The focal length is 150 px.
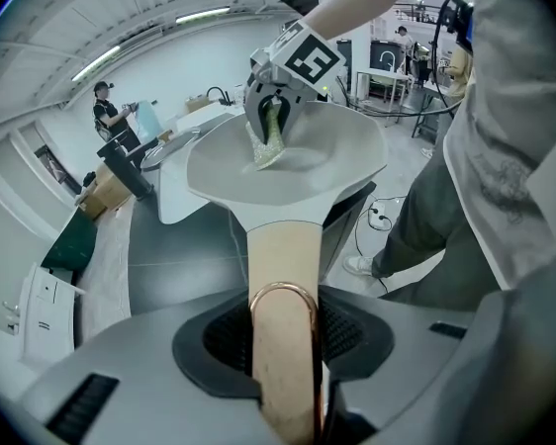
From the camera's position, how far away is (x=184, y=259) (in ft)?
0.760

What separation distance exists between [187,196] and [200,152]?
0.128 meters

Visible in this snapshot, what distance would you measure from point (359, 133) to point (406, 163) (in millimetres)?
1794

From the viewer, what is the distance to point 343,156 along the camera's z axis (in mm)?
247

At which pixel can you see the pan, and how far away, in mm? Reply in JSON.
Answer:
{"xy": [322, 151], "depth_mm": 292}

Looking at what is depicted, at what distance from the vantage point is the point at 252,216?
12.3cm

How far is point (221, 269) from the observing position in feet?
0.709

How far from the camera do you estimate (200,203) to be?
30.1 cm

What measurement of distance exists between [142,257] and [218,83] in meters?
5.365

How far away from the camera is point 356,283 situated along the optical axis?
83.9 centimetres

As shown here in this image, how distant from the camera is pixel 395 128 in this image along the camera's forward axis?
1.771 m

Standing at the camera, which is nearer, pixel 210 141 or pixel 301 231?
pixel 301 231

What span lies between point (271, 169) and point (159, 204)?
30.1 centimetres

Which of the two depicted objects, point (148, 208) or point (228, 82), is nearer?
point (148, 208)

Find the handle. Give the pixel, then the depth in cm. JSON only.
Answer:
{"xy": [284, 262], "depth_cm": 10.4}

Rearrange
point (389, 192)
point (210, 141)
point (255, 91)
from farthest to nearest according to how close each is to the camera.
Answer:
point (389, 192)
point (210, 141)
point (255, 91)

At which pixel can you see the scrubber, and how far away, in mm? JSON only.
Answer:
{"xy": [269, 143], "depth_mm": 261}

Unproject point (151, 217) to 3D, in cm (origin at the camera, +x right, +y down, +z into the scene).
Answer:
(-30.9, -1.0, 30.5)

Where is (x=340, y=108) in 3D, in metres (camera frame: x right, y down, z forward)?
(0.121, -0.220, 0.230)

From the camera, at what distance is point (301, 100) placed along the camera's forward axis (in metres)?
0.206
